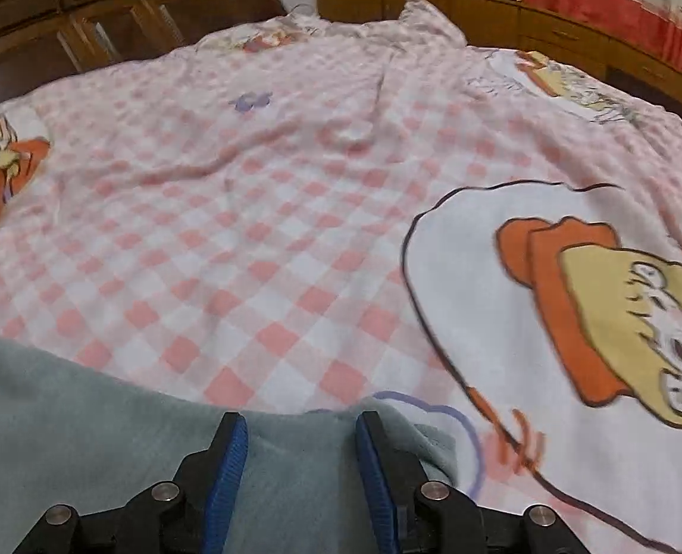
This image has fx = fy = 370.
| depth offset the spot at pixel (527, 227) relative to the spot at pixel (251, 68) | -29 centimetres |
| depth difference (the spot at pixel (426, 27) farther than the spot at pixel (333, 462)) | 68 centimetres |
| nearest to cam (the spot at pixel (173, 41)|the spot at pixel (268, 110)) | The spot at pixel (268, 110) |
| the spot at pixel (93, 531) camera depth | 5 centimetres |
